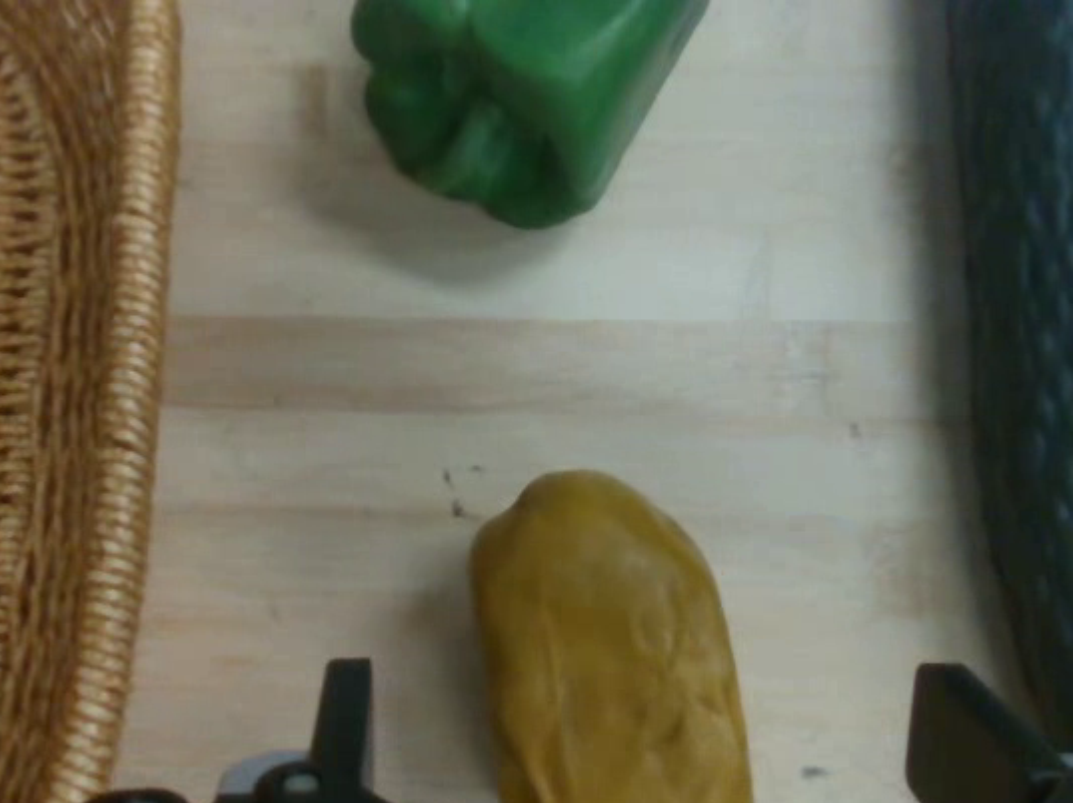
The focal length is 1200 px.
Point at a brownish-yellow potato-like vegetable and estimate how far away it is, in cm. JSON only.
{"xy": [618, 714], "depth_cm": 22.2}
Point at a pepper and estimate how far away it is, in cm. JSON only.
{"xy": [510, 104], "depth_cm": 26.0}
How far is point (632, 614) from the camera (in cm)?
22.6
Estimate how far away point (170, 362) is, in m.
0.297
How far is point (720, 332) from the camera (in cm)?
29.4
